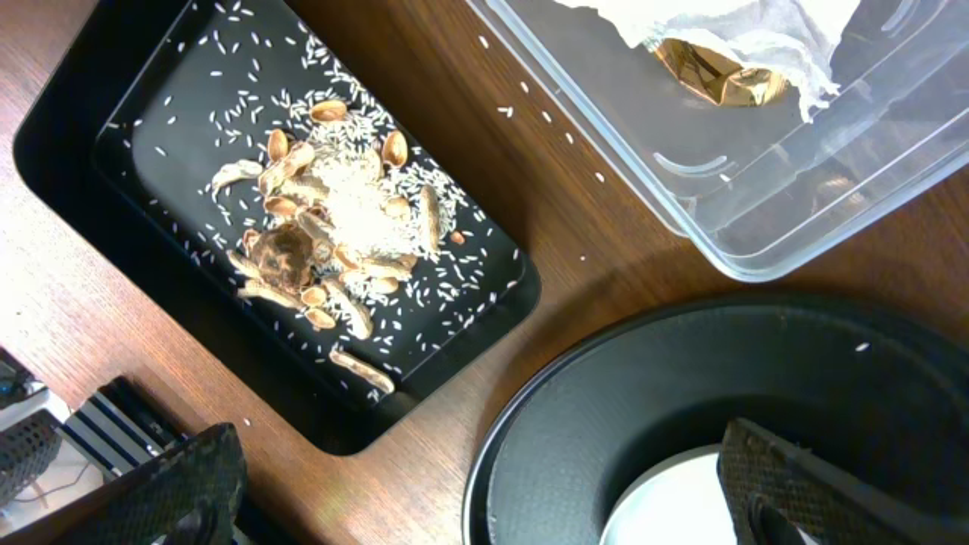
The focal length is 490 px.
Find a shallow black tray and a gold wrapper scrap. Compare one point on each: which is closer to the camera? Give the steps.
Shallow black tray: pixel (96, 171), depth ≈ 31.7 cm
Gold wrapper scrap: pixel (729, 84), depth ≈ 23.3 cm
Compare the depths: 23.3 < 31.7
Closer to the camera: gold wrapper scrap
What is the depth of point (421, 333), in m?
0.327
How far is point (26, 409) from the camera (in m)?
1.364
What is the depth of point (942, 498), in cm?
31.7
